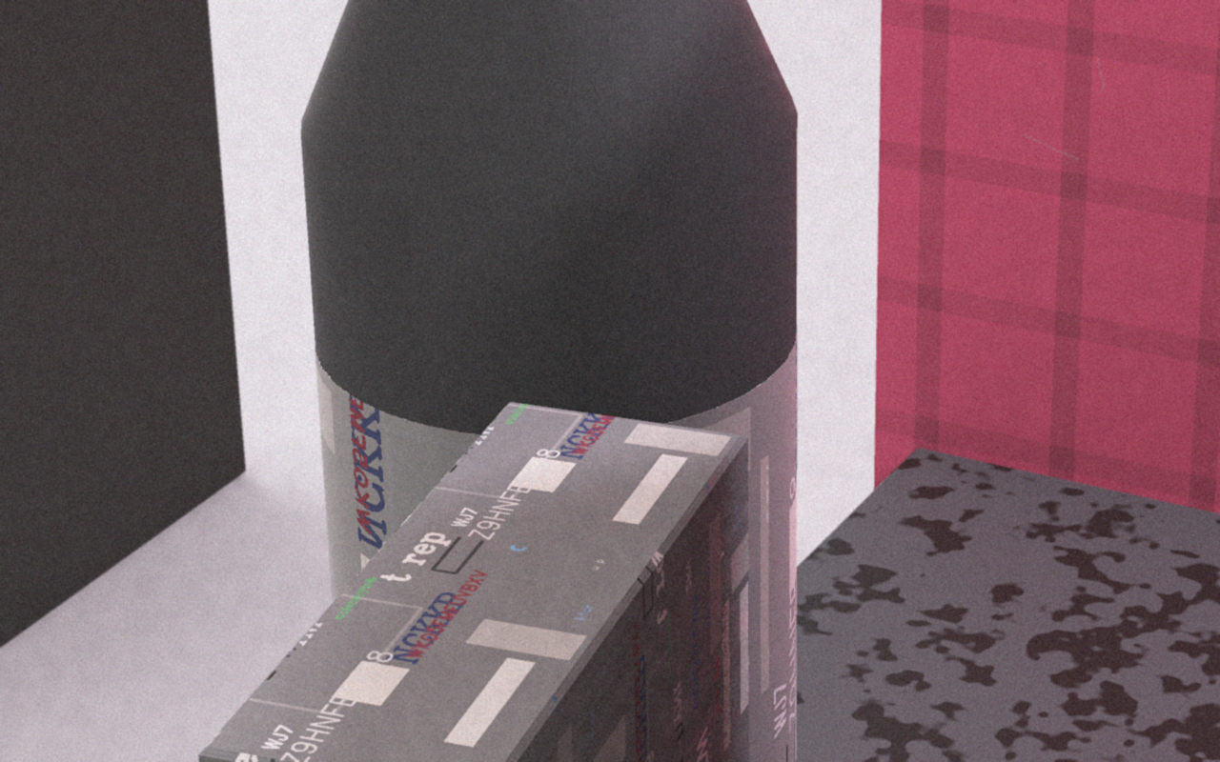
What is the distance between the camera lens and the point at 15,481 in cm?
231.6

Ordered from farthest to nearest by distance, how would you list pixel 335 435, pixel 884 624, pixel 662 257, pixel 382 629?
1. pixel 884 624
2. pixel 335 435
3. pixel 662 257
4. pixel 382 629

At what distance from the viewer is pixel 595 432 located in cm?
42.8

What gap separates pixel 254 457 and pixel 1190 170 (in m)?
1.93

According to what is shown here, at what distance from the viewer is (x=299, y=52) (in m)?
3.49

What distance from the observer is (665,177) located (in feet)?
1.51

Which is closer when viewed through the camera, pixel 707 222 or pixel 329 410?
pixel 707 222

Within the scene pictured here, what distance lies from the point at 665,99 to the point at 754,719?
108 mm

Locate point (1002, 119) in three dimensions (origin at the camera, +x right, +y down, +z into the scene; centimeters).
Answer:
(9.2, -6.1, 74.8)

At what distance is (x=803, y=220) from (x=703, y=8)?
2.58m

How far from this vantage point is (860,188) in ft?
10.18

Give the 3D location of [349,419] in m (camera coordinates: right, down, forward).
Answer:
(-0.040, 0.006, 0.489)

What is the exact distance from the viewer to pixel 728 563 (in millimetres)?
426

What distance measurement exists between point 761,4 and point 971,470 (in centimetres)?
285.0

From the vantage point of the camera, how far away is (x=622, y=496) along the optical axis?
1.349ft

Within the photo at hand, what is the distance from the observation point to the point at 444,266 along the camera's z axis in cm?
46.3

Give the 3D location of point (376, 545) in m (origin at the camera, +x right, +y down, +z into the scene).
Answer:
(-0.036, 0.025, 0.493)

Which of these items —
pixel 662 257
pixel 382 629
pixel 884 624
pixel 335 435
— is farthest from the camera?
pixel 884 624

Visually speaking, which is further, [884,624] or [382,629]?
[884,624]

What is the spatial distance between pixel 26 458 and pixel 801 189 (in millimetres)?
1021

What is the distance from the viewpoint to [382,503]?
1.602 feet
